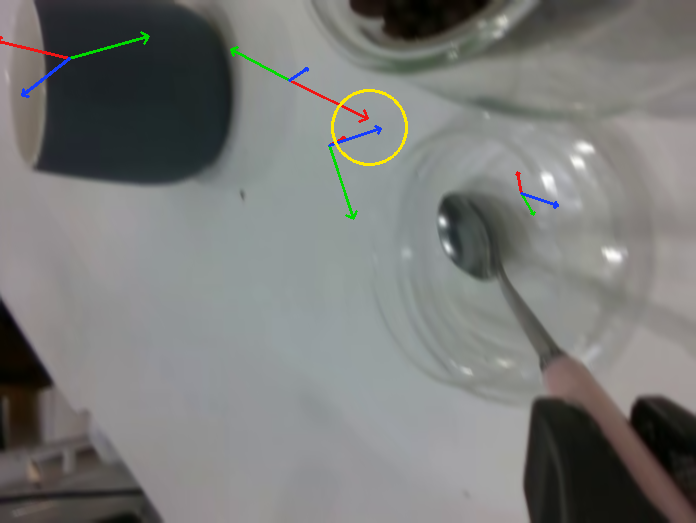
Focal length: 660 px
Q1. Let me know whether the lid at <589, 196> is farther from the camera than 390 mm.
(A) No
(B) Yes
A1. (A) No

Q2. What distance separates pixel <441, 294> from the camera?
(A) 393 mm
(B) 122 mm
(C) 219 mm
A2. (C) 219 mm

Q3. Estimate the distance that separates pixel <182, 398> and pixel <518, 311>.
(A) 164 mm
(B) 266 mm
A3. (B) 266 mm

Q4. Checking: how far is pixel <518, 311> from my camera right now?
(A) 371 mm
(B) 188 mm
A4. (B) 188 mm

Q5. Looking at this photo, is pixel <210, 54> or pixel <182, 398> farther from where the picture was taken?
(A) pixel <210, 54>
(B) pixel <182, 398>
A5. (B) pixel <182, 398>

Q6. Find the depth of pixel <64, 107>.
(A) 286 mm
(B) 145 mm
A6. (A) 286 mm

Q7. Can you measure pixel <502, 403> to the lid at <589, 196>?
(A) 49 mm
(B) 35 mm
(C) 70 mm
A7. (C) 70 mm

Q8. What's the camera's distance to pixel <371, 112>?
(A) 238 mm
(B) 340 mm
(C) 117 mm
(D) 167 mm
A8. (A) 238 mm

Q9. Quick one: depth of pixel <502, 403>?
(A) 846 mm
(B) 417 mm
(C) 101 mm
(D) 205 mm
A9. (D) 205 mm

